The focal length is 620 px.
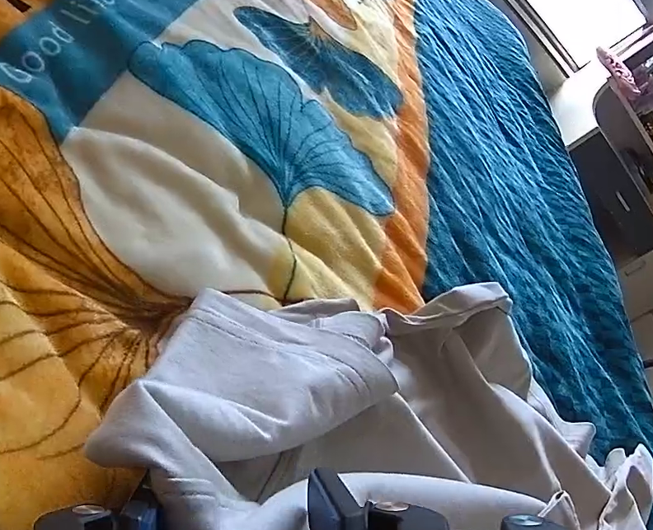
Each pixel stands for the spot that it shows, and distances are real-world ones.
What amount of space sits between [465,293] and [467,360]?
0.134 ft

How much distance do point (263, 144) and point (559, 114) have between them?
6.583ft

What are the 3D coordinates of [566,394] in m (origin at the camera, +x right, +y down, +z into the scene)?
(0.224, 0.113, 0.525)

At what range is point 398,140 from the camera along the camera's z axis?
54.2 cm

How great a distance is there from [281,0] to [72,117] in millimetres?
310

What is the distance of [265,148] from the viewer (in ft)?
1.248

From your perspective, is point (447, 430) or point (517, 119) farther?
point (517, 119)

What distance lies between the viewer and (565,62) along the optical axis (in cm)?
221.3

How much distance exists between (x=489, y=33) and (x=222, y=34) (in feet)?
3.609

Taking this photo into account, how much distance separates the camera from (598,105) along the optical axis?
203.8cm

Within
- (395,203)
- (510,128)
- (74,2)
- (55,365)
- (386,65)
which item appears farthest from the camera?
(510,128)

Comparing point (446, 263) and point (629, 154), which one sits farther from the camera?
point (629, 154)

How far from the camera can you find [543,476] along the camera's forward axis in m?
0.374

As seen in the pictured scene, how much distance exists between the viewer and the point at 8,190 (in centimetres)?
22.6

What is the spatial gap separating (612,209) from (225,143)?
2090mm

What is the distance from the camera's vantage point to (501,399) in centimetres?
37.0

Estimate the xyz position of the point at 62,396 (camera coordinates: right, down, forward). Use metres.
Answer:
(-0.085, 0.042, 0.181)

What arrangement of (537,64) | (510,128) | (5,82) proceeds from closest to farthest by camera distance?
(5,82), (510,128), (537,64)

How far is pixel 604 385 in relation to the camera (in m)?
0.588

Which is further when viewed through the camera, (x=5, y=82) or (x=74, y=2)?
(x=74, y=2)

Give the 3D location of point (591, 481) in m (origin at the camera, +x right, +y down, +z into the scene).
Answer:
(0.209, 0.159, 0.420)

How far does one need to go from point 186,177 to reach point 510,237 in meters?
0.418

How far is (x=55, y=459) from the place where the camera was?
6.24 inches
